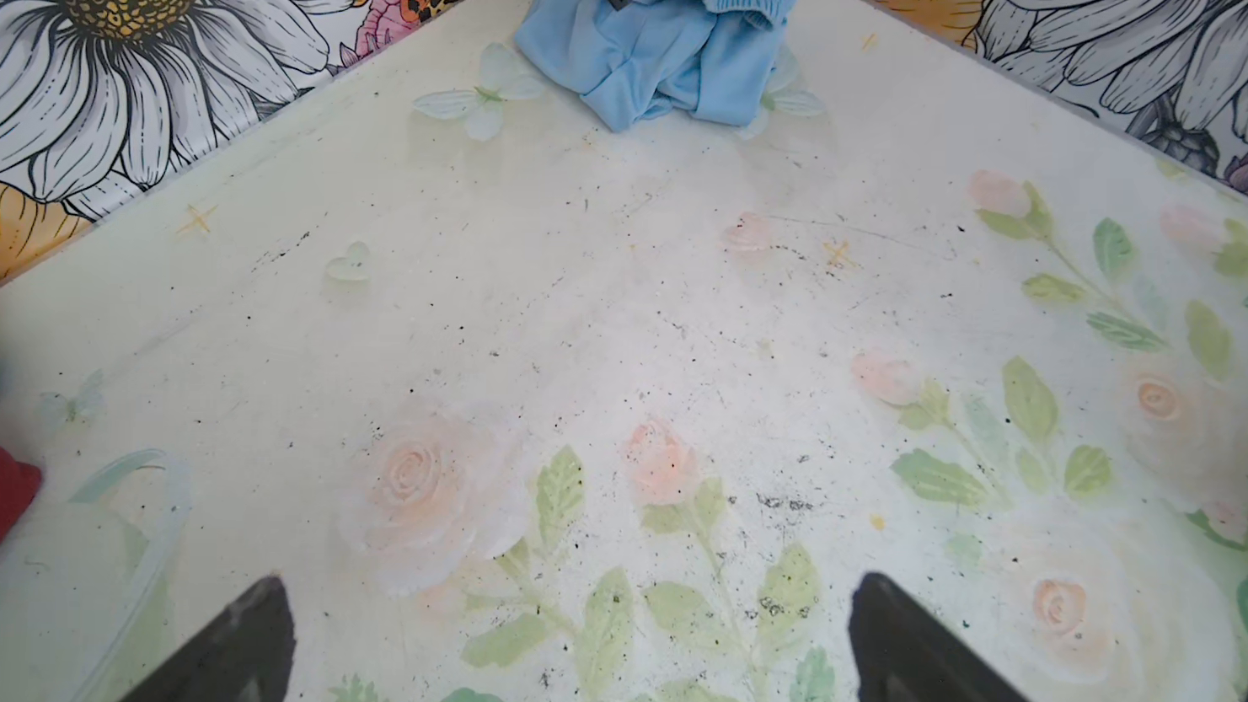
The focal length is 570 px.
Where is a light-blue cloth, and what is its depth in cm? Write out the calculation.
Pixel: (687, 51)
Edge pixels: (532, 61), (791, 7)
Apparent span = sqrt((791 - 532)^2 + (61 - 7)^2) = 265 px
True span: about 21.3 cm
Depth = focal length * true span / apparent span = 570 * 21.3 / 265 = 45.8 cm
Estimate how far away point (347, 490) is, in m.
0.346
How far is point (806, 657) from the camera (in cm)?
29.9
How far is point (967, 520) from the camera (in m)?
0.328
